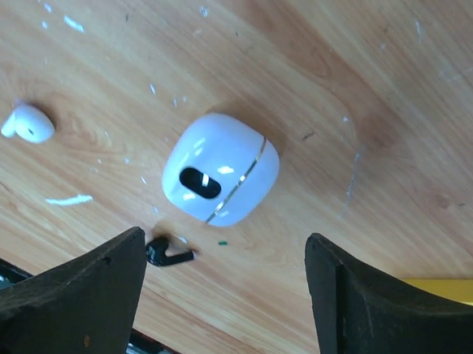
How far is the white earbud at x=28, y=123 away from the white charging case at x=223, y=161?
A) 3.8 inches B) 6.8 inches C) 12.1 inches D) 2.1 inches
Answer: A) 3.8 inches
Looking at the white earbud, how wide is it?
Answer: 0.6 inches.
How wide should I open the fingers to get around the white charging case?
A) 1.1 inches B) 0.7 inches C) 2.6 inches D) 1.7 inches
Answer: D) 1.7 inches
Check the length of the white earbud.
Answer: 0.9 inches.
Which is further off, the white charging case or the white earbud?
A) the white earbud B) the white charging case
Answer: A) the white earbud
